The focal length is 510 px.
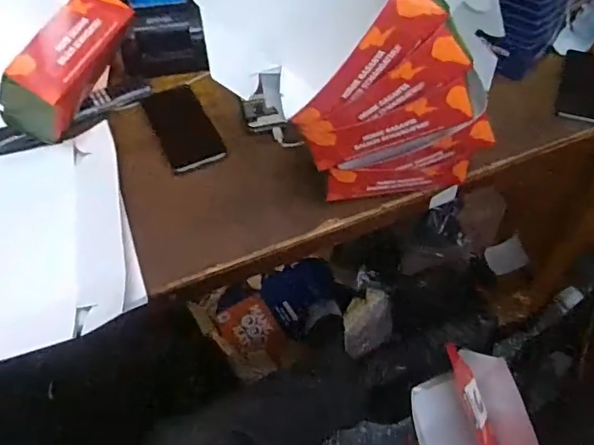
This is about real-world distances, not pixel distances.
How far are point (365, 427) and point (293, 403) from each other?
272 mm

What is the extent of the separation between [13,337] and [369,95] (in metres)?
0.427

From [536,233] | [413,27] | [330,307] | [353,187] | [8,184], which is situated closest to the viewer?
[413,27]

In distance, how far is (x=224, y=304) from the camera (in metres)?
1.200

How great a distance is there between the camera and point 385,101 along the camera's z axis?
1.630 ft

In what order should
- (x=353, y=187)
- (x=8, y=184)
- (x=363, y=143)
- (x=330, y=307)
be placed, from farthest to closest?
(x=330, y=307), (x=8, y=184), (x=353, y=187), (x=363, y=143)

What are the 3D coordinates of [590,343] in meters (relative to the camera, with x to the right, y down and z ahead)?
(0.589, 0.242, 0.981)

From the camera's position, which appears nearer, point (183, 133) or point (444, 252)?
point (183, 133)

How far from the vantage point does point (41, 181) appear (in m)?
0.662

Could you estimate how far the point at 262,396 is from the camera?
1.040m

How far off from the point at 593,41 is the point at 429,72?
0.481 m

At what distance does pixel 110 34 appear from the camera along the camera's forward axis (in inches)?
25.98

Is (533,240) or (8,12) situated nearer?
(8,12)

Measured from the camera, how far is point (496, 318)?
1.271 meters

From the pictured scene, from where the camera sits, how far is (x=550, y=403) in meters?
1.109

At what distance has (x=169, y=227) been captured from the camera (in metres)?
0.655

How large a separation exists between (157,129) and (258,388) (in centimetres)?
58.6

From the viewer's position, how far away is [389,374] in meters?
1.158

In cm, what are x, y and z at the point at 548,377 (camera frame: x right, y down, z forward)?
(57.3, 35.3, 111.9)

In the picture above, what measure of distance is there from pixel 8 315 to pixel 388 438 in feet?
2.903

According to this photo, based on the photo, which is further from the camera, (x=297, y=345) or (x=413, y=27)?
(x=297, y=345)

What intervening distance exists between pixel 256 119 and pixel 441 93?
0.983ft

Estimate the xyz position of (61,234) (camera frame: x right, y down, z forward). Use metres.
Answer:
(-0.274, 0.014, 0.618)
